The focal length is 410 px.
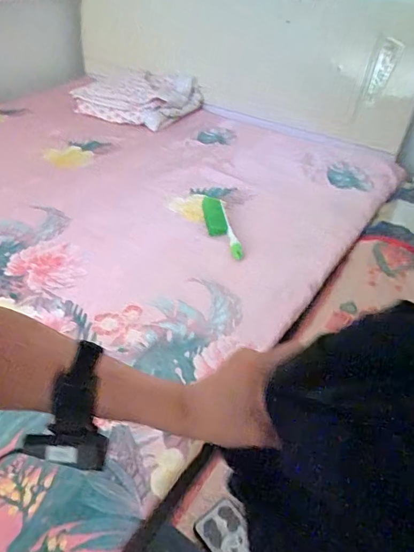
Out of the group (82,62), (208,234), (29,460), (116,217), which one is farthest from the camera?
(82,62)

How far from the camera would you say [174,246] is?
4.332ft

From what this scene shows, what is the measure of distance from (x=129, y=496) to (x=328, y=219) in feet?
3.444

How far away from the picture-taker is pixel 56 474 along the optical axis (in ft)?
2.228

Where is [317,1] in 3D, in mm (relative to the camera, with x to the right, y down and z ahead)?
(351, -866, 1300)

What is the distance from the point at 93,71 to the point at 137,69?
1.480ft

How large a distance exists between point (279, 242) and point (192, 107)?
115.2cm

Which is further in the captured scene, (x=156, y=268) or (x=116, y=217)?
(x=116, y=217)

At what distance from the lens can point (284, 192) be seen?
152.1 centimetres

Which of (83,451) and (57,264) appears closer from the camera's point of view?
(83,451)

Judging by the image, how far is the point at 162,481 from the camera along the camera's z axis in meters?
0.698

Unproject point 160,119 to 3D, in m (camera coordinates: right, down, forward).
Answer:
(-0.201, -0.681, 1.785)

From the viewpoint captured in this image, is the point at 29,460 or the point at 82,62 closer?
the point at 29,460

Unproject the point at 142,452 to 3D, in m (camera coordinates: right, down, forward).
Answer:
(-0.113, 0.309, 0.720)

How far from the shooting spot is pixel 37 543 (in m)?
0.605

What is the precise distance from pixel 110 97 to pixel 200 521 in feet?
5.746

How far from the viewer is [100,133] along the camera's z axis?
5.995 ft

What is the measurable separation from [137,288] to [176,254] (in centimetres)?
19.5

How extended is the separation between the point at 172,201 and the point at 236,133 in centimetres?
52.6

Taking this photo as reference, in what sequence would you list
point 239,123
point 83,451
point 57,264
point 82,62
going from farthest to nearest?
1. point 82,62
2. point 239,123
3. point 57,264
4. point 83,451

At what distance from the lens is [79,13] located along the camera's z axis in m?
2.192

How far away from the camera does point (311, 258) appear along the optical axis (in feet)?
4.057

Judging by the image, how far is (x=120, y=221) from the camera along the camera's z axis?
1.504 m
